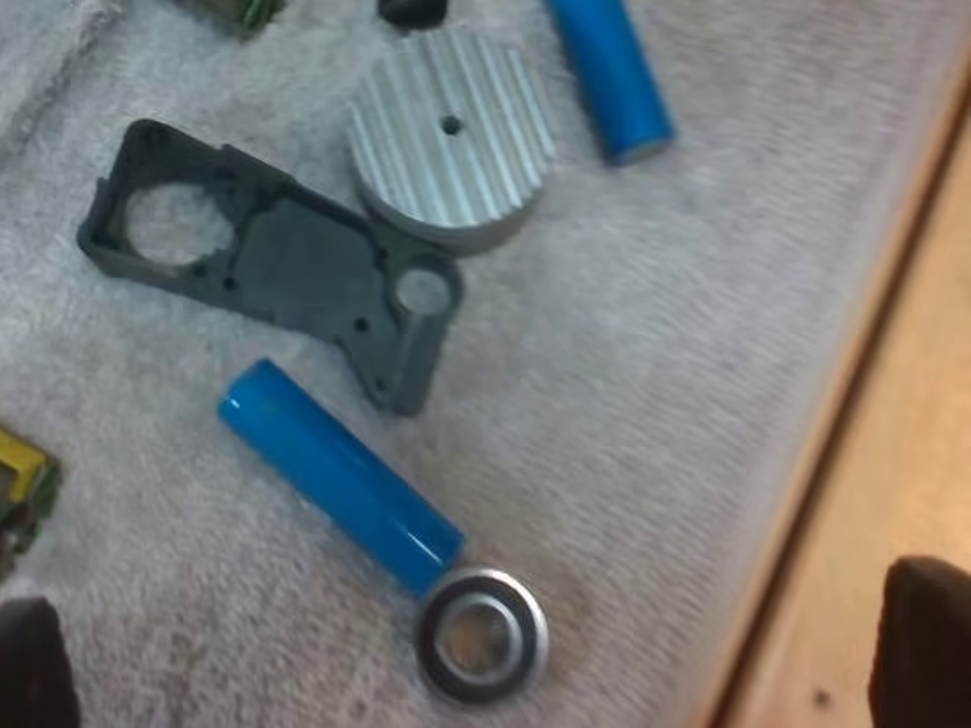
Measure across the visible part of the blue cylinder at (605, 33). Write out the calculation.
Actual span ≈ 1.6 cm
Edge pixels: (566, 49), (630, 24)
Span in the image = √((630 − 566)² + (49 − 24)²) = 69 px
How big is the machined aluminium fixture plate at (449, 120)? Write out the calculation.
Actual span ≈ 4.7 cm
Edge pixels: (413, 232), (489, 41)
Span in the image = √((489 − 413)² + (232 − 41)²) = 206 px
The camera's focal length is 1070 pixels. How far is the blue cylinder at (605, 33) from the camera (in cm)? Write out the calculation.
Distance from the camera = focal length × actual span ÷ span in the image = 1070 × 1.6 ÷ 69 = 24.8 cm
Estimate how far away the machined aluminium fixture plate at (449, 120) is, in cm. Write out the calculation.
Distance from the camera = focal length × actual span ÷ span in the image = 1070 × 4.7 ÷ 206 = 24.4 cm
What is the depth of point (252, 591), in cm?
24.6
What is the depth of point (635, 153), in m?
0.261
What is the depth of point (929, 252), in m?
0.265
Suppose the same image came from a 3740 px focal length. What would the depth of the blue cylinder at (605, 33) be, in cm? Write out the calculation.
Distance from the camera = focal length × actual span ÷ span in the image = 3740 × 1.6 ÷ 69 = 86.7 cm
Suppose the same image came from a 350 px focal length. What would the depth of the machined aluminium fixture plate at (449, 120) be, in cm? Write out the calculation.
Distance from the camera = focal length × actual span ÷ span in the image = 350 × 4.7 ÷ 206 = 8.0 cm
